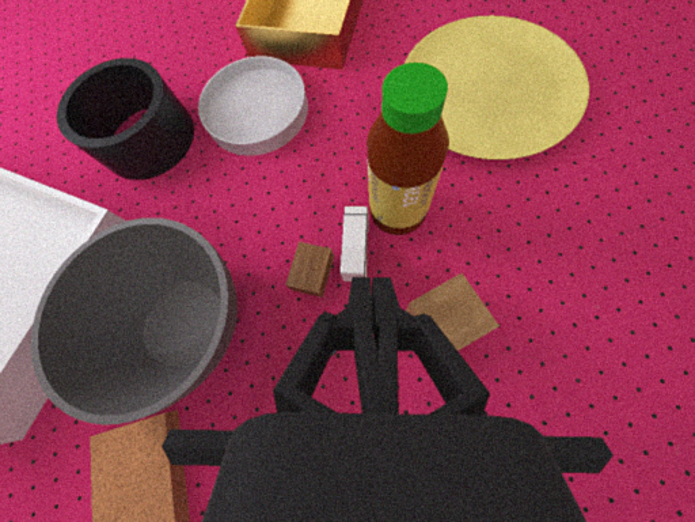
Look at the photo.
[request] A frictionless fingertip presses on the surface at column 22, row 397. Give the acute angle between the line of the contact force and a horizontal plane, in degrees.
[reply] 0
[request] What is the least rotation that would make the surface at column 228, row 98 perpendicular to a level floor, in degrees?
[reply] 90
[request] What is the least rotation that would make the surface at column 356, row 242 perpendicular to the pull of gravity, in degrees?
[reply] 0
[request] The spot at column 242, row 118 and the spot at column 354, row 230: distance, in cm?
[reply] 16.7
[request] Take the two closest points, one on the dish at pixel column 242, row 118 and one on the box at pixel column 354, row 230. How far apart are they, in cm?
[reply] 9.7
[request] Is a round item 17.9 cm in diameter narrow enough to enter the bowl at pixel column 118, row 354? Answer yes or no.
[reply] no
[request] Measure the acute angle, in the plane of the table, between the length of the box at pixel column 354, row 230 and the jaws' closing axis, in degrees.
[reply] 88
